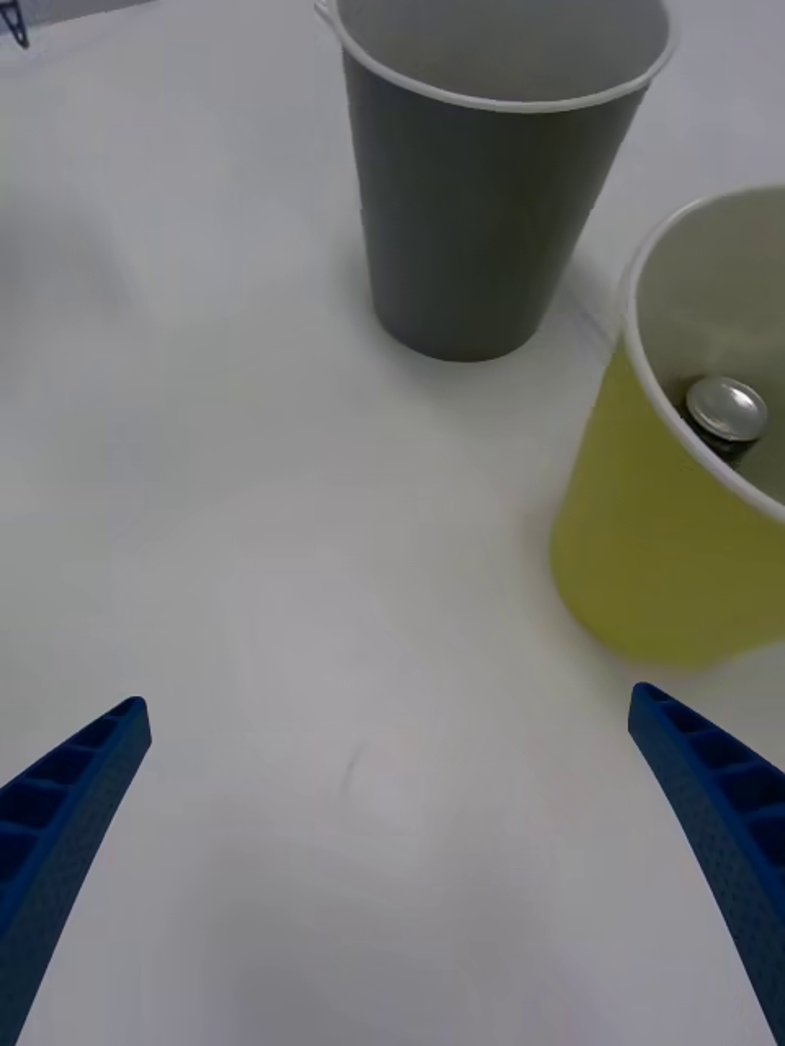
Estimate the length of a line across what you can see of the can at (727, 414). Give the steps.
True span ≈ 5.2 cm
Edges: (695, 382), (755, 442)
Apparent span = √((755 − 695)² + (442 − 382)²) = 85 px
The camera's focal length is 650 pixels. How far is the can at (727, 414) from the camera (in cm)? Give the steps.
Distance from the camera = focal length × true span / apparent span = 650 × 5.2 / 85 = 39.8 cm
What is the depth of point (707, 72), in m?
0.762
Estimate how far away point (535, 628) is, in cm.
44.4
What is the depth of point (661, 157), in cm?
68.6
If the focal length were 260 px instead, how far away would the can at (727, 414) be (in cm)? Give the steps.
Distance from the camera = focal length × true span / apparent span = 260 × 5.2 / 85 = 15.9 cm
